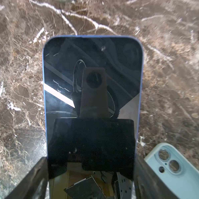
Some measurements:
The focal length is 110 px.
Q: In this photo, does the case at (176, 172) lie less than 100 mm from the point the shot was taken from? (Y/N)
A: N
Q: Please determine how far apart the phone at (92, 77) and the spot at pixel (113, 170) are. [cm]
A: around 6.5 cm
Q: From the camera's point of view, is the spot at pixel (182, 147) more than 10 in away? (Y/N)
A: N
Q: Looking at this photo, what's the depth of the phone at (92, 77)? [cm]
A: around 7.7 cm
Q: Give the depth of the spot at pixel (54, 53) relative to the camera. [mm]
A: around 75 mm
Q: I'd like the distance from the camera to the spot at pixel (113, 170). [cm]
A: around 8.2 cm
